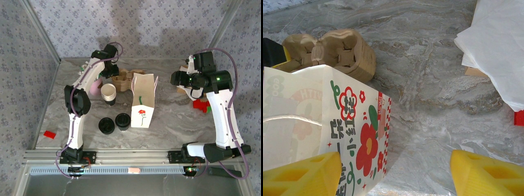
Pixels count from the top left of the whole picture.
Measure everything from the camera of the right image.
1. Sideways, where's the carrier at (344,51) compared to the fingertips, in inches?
Left by 4.8 inches.
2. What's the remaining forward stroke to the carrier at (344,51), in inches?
Approximately 13.4 inches.
